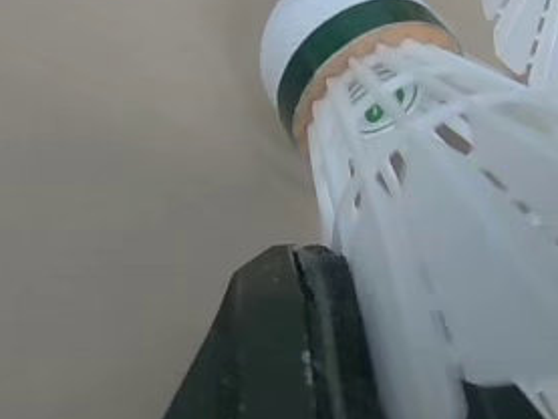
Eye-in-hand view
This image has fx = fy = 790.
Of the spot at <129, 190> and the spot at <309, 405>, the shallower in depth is the spot at <309, 405>.
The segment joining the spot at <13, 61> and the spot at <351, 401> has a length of 7.6 centimetres.
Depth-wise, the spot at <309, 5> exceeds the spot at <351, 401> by 5.1 centimetres.
